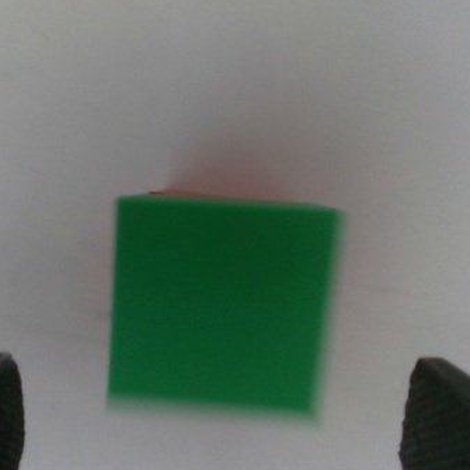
Query: How far past the fingertips, in the pointing direction, is the green cube @ [223, 303]?
Result: About 4.3cm.
Query: For alignment with the green cube @ [223, 303], what lateral step should the arm take?
Result: From here, 0.5cm right.
